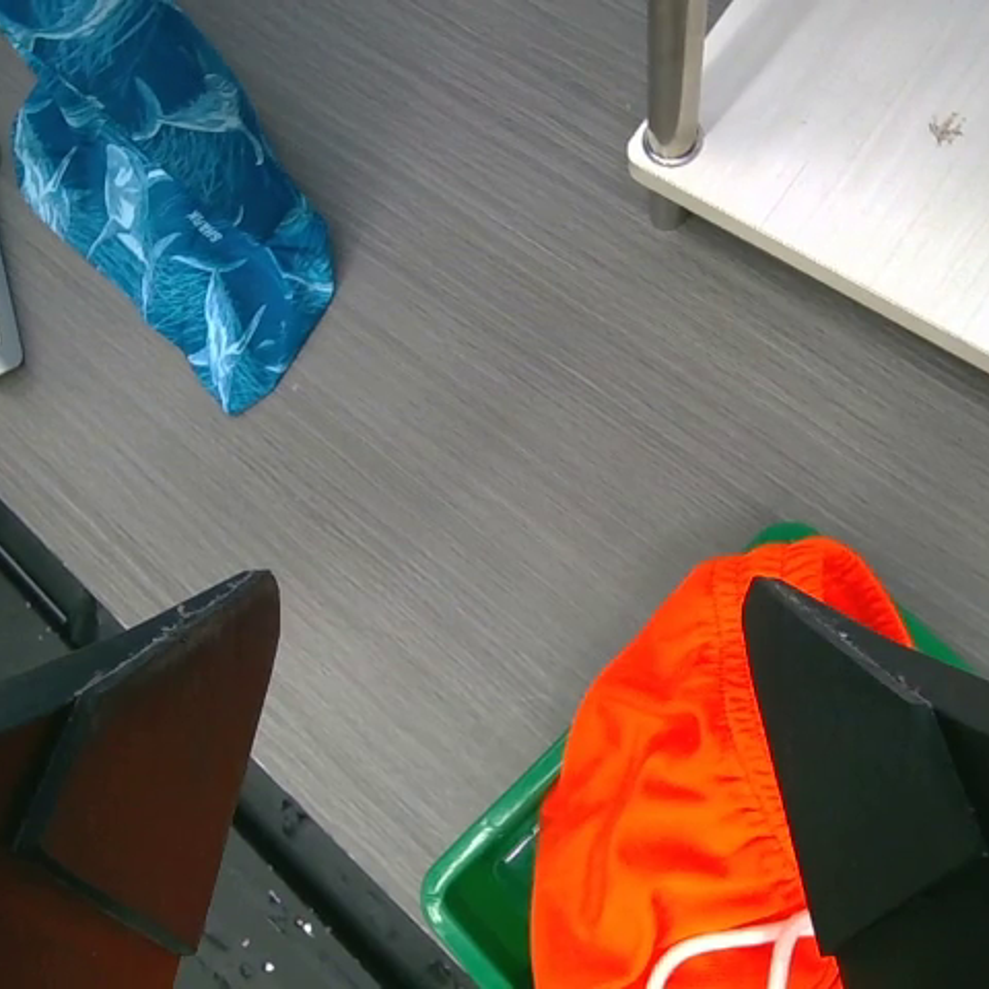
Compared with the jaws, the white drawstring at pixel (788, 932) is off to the right.
